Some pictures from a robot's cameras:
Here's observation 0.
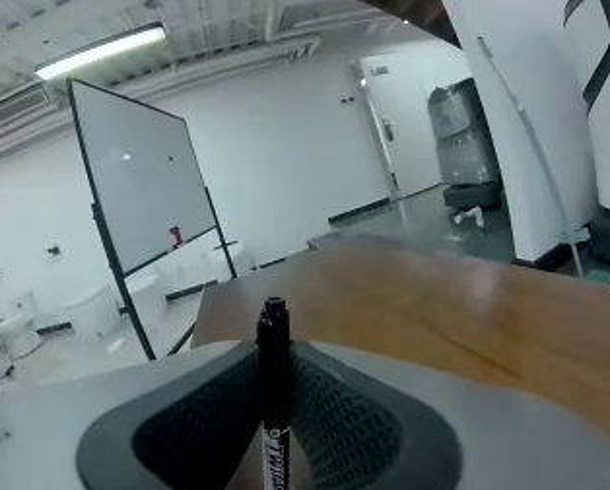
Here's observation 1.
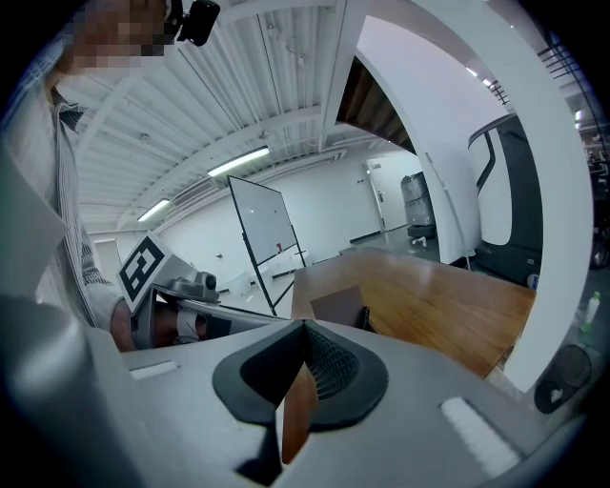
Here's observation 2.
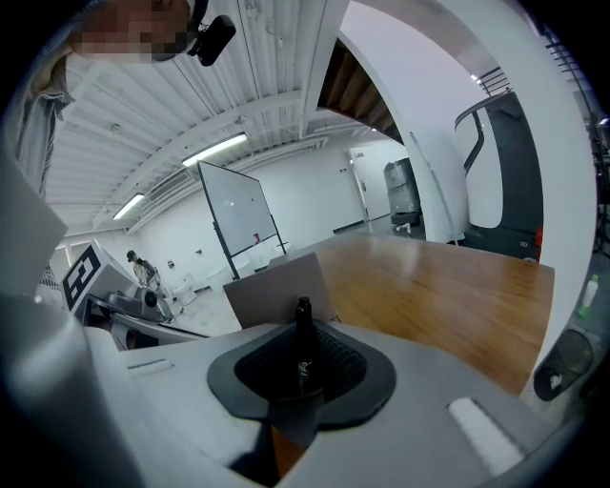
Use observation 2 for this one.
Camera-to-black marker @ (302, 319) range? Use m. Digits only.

0.100

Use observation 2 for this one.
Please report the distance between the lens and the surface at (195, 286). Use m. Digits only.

3.244

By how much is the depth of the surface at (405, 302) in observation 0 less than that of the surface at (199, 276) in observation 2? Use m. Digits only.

2.707

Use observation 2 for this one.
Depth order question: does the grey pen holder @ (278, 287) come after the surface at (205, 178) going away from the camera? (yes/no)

No

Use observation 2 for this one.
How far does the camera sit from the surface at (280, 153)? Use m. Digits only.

2.754

